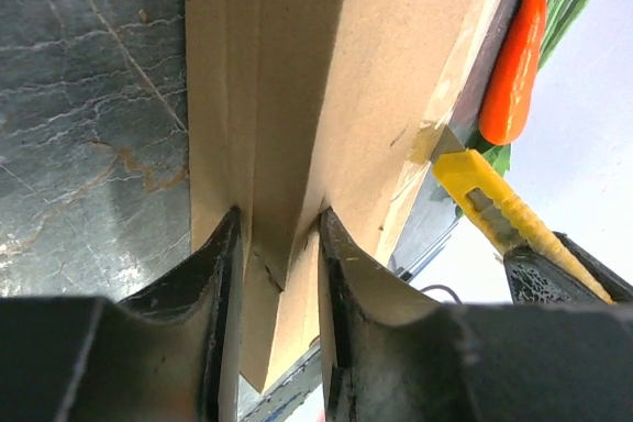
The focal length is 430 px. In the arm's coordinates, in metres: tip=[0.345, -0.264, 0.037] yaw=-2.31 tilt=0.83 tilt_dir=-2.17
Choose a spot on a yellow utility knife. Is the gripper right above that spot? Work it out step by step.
Yellow utility knife: pixel (475, 186)
Where the gripper would land: (220, 177)
Error right in the image: about 0.066 m
Error up in the image: about -0.005 m
Image right, in the arm's axes = (cos(yaw), sin(yaw)) = (cos(-2.31), sin(-2.31)) = (-0.674, -0.739)
Image up, in the arm's axes = (-sin(yaw), cos(yaw)) = (0.739, -0.674)
Move = error right * image right + error up * image up = 0.066 * (-0.674, -0.739) + (-0.005) * (0.739, -0.674) = (-0.048, -0.045) m
Target = tip + move = (0.345, -0.264) + (-0.048, -0.045) = (0.297, -0.309) m
Length of the move = sqrt((-0.048)^2 + (-0.045)^2) = 0.066 m
Lined up (within 0.02 m)? 0.066 >= 0.02, so no
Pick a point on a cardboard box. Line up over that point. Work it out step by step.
Cardboard box: pixel (333, 9)
Where the gripper would land: (220, 177)
Error right in the image: about -0.005 m (measured in the arm's xy plane; from this camera angle, the point appears right of the landing spot)
Error up in the image: about 0.082 m
Image right, in the arm's axes = (cos(yaw), sin(yaw)) = (cos(-2.31), sin(-2.31)) = (-0.674, -0.739)
Image up, in the arm's axes = (-sin(yaw), cos(yaw)) = (0.739, -0.674)
Move = error right * image right + error up * image up = -0.005 * (-0.674, -0.739) + 0.082 * (0.739, -0.674) = (0.064, -0.052) m
Target = tip + move = (0.345, -0.264) + (0.064, -0.052) = (0.409, -0.316) m
Length of the move = sqrt(0.064^2 + (-0.052)^2) = 0.082 m
Lined up already (within 0.02 m)? 0.082 >= 0.02, so no
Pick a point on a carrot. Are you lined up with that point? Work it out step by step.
Carrot: pixel (507, 100)
Where the gripper would land: (220, 177)
Error right in the image: about 0.314 m
Error up in the image: about -0.119 m (measured in the arm's xy plane; from this camera angle, the point appears above the landing spot)
Image right, in the arm's axes = (cos(yaw), sin(yaw)) = (cos(-2.31), sin(-2.31)) = (-0.674, -0.739)
Image up, in the arm's axes = (-sin(yaw), cos(yaw)) = (0.739, -0.674)
Move = error right * image right + error up * image up = 0.314 * (-0.674, -0.739) + (-0.119) * (0.739, -0.674) = (-0.300, -0.152) m
Target = tip + move = (0.345, -0.264) + (-0.300, -0.152) = (0.045, -0.416) m
Length of the move = sqrt((-0.300)^2 + (-0.152)^2) = 0.336 m
Lined up (within 0.02 m)? 0.336 >= 0.02, so no
